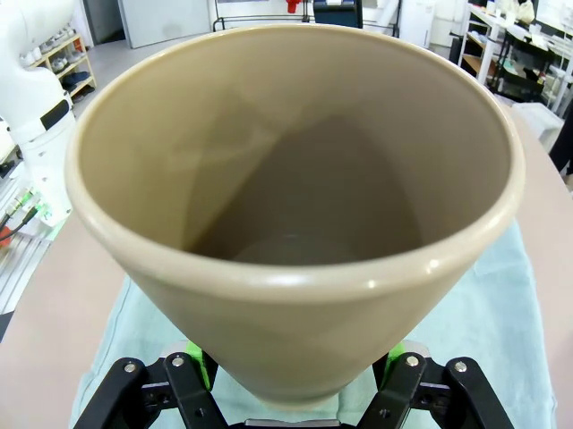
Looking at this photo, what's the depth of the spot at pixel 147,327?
around 0.210 metres

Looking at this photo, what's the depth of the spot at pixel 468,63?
around 2.232 metres

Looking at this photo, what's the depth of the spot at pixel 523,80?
around 1.736 metres

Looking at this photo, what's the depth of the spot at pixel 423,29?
around 2.748 metres

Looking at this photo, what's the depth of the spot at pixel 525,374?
around 0.176 metres

